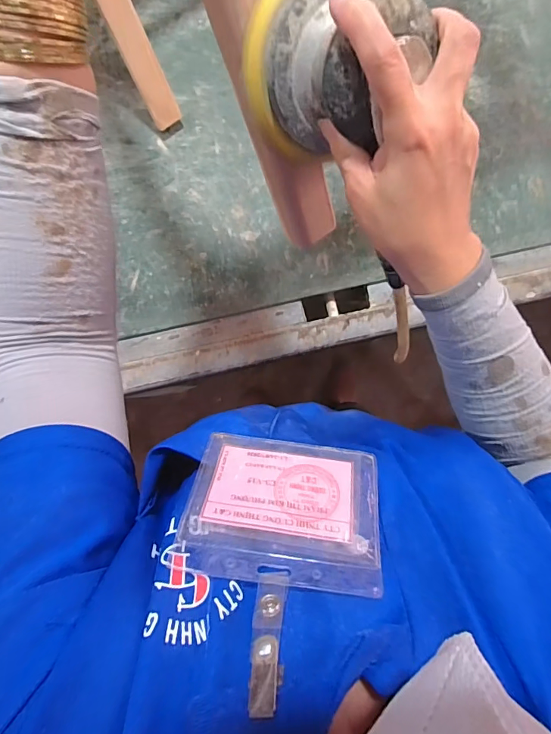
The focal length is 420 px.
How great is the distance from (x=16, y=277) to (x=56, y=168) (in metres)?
0.067

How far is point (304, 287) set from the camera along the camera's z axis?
67.8cm

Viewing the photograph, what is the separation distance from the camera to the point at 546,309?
1381mm

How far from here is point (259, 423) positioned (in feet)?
0.935

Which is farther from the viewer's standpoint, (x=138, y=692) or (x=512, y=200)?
(x=512, y=200)

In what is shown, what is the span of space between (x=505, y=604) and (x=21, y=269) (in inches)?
12.21

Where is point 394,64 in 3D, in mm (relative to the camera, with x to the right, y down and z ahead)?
(59, -149, 208)

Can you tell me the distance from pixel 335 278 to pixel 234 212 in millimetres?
195

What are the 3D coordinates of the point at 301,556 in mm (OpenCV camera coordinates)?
(13, 93, 206)

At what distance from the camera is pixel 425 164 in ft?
0.742

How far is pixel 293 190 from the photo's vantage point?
347mm

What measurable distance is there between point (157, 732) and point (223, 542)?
0.245 feet

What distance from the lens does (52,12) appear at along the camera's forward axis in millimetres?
208

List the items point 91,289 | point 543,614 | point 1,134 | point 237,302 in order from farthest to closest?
point 237,302 > point 91,289 > point 1,134 > point 543,614

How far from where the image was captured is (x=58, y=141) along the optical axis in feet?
0.762

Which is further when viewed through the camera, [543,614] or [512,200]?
[512,200]

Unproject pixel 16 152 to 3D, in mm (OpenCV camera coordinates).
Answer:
(-138, -115, 225)

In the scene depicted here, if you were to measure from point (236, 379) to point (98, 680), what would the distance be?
48.87 inches

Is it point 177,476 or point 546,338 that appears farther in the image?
point 546,338

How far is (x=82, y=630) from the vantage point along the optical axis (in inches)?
7.17

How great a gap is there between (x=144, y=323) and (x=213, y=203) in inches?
8.76

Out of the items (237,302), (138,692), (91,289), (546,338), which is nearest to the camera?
(138,692)

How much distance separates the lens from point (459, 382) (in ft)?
1.038
